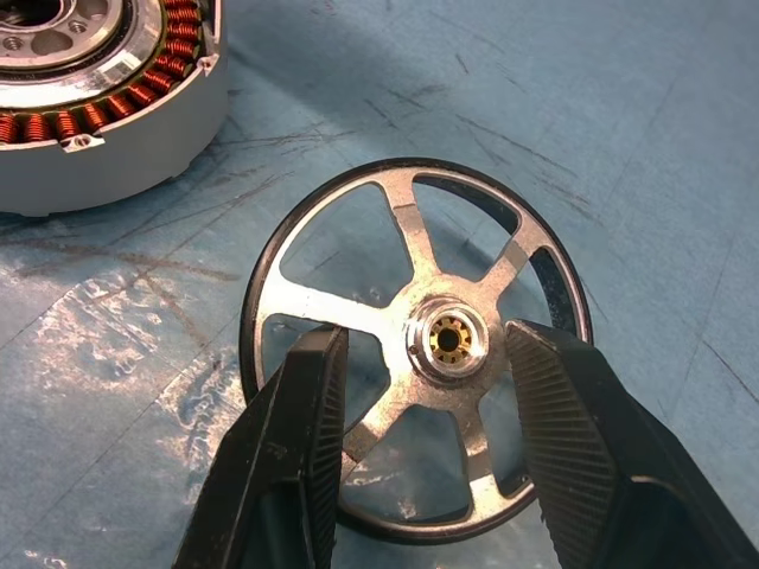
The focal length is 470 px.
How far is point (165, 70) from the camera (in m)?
0.117
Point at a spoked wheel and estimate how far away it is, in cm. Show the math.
Pixel: (439, 332)
Edge pixels: (344, 517), (472, 171)
Size in the image = sqrt((472 - 344)**2 + (517 - 171)**2) = 369 px
Physical size ~ 8.3 cm
Distance = focal length * physical size / size in the image = 470 * 8.3 / 369 = 10.6 cm
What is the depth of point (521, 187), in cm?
15.8
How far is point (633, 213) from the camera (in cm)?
16.4
